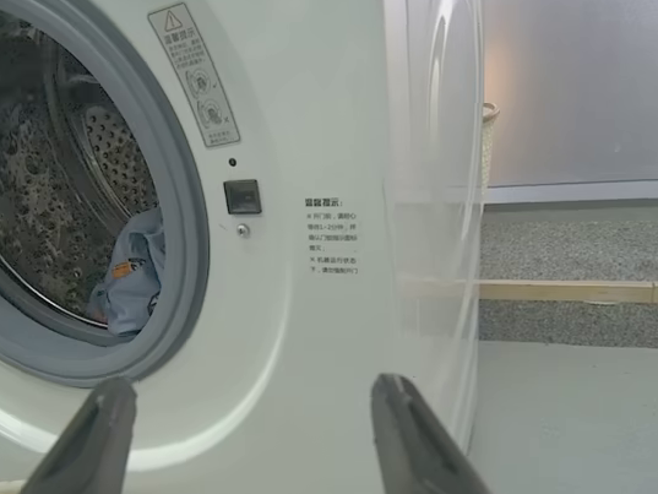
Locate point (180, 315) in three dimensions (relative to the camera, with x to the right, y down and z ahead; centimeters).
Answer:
(-11.3, 5.2, 44.5)

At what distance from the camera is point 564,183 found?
4.231ft

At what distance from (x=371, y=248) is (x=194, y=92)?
14.4cm

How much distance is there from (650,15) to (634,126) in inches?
7.58

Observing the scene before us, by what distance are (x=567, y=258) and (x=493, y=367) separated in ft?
0.790

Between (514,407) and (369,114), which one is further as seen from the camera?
(514,407)

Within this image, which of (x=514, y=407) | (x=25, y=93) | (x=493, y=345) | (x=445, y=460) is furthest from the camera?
(x=493, y=345)

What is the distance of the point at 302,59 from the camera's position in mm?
332

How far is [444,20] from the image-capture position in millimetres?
439

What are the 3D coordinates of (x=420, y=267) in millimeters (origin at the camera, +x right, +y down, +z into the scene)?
(61, 15, 429)

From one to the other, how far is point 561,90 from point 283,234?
99.8 centimetres

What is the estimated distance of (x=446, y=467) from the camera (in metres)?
0.086

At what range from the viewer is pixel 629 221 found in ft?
3.926

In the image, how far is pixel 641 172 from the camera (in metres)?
1.252

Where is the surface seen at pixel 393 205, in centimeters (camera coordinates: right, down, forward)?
(3.5, -2.3, 35.4)

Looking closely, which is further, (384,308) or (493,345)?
(493,345)

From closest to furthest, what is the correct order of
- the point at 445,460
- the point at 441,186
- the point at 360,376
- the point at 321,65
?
1. the point at 445,460
2. the point at 321,65
3. the point at 360,376
4. the point at 441,186

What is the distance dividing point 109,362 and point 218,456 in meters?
0.125

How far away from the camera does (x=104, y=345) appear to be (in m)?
0.561

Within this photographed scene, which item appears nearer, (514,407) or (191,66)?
(191,66)

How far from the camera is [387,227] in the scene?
35.5 centimetres

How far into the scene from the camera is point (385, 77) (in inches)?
12.83

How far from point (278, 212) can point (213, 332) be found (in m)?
0.118
